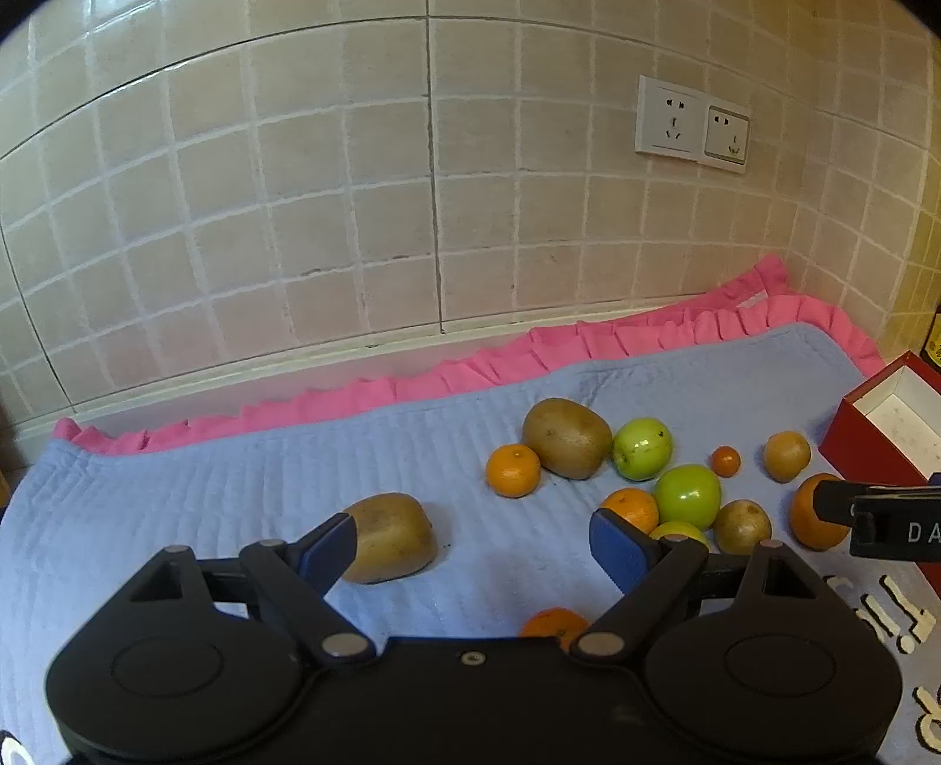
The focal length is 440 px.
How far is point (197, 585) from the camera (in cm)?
6.8
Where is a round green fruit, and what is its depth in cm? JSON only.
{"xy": [687, 492], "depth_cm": 26.1}
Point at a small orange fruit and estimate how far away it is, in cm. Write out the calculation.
Pixel: (514, 468)
Edge pixels: (485, 470), (540, 470)
Span in pixels = 540 - 485 = 55 px
True span ≈ 3.8 cm
Depth = focal length · true span / span in pixels = 440 · 3.8 / 55 = 30.4 cm
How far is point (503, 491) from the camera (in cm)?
29.1
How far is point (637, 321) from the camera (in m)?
0.488
